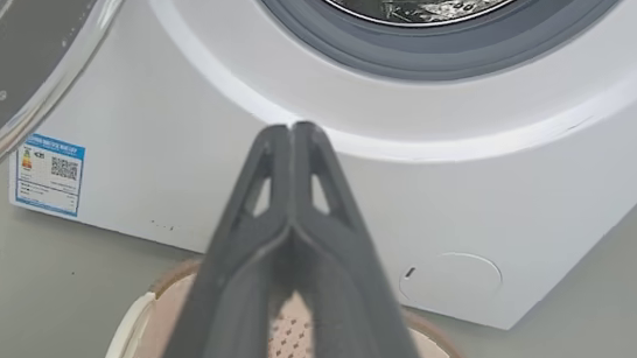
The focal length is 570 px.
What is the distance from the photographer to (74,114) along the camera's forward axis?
524 mm

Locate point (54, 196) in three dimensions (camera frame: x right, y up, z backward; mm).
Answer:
(-281, -18, -605)

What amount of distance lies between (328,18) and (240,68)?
0.296ft

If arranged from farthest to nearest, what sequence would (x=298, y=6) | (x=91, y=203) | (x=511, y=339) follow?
1. (x=511, y=339)
2. (x=91, y=203)
3. (x=298, y=6)

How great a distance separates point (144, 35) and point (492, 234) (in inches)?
15.71

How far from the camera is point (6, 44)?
28.6 cm

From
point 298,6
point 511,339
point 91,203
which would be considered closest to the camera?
point 298,6

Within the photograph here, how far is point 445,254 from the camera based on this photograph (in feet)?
2.08

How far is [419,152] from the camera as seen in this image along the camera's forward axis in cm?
54.3

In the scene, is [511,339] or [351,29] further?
[511,339]

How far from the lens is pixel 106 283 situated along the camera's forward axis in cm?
62.7

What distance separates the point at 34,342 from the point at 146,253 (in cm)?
14.9

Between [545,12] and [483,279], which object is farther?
[483,279]

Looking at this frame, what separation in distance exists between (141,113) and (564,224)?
432mm

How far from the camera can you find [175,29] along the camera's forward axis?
46.7 cm

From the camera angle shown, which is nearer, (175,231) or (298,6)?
(298,6)

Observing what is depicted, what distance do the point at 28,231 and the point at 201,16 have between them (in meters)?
0.34

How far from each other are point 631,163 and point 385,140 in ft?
0.75

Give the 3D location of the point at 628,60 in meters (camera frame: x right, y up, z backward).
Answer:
(0.263, 0.101, -0.479)

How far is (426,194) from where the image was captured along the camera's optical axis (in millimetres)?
573

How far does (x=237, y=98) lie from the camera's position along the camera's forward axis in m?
0.51

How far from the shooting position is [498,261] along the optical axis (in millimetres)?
639

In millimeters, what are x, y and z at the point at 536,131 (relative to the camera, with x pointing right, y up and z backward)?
(198, 45, -525)
